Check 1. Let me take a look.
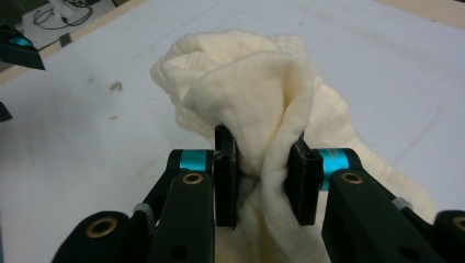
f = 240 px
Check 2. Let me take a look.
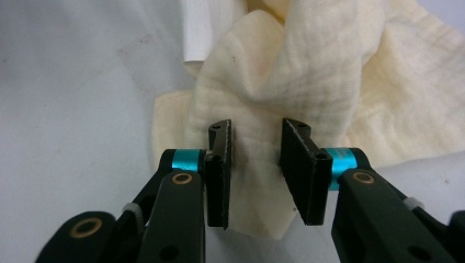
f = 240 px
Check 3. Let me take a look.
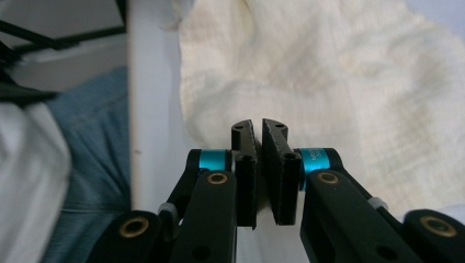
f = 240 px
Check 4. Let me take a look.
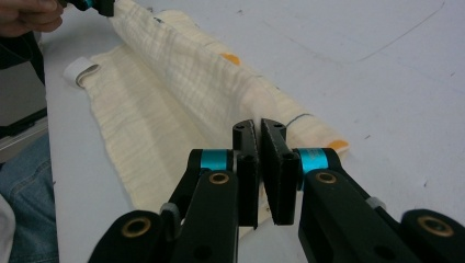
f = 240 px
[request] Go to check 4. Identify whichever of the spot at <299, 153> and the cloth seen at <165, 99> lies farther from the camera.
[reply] the cloth seen at <165, 99>
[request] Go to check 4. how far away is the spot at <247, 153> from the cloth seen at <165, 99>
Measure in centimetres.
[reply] ~17.2cm
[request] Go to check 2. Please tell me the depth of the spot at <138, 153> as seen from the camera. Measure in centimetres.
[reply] ~11.8cm
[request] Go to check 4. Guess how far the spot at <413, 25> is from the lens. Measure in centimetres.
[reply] ~21.8cm
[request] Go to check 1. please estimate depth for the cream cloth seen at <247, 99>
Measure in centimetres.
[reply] ~9.3cm
